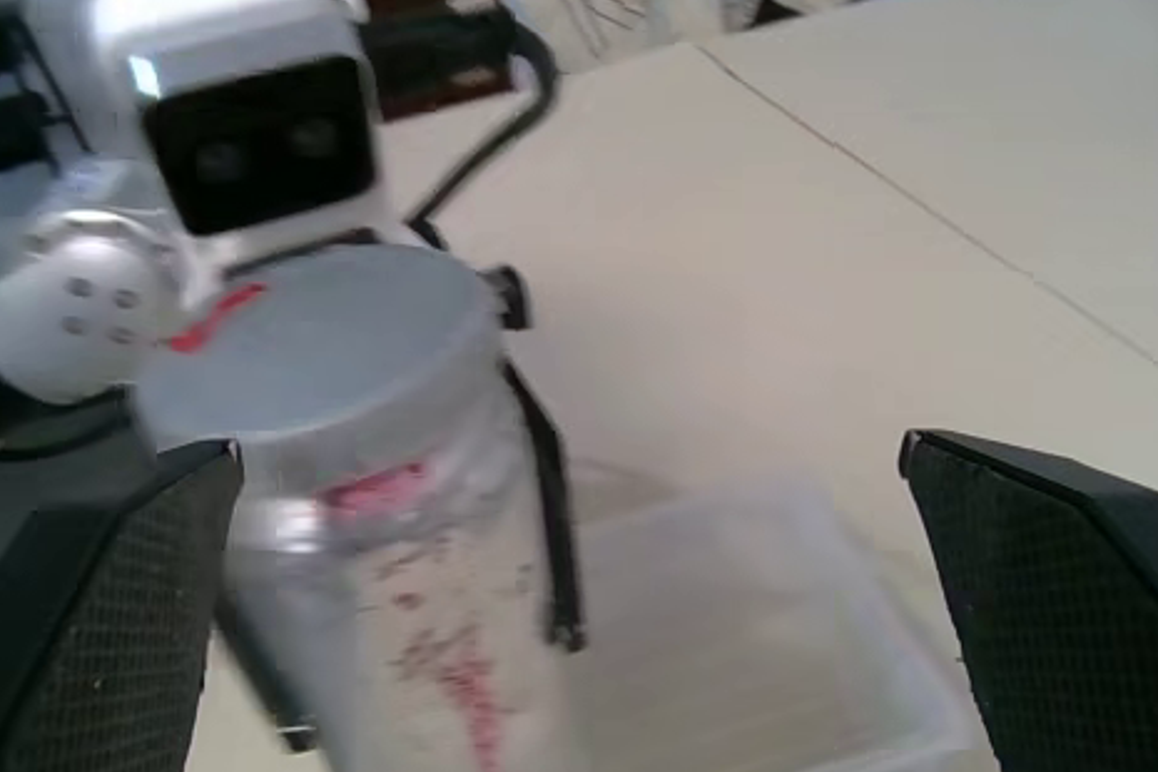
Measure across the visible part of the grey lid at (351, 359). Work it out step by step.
Physical size ≈ 4.9 cm
Edge pixels: (146, 422), (496, 316)
Size in pixels = √((496 - 146)² + (422 - 316)²) = 366 px
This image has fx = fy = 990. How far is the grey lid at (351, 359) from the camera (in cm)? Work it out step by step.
Depth = focal length · physical size / size in pixels = 990 · 4.9 / 366 = 13.3 cm
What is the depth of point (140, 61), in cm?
17.4
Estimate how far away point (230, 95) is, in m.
0.178
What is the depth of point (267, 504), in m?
0.126
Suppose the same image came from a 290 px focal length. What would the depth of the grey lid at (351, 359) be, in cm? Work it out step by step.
Depth = focal length · physical size / size in pixels = 290 · 4.9 / 366 = 3.9 cm
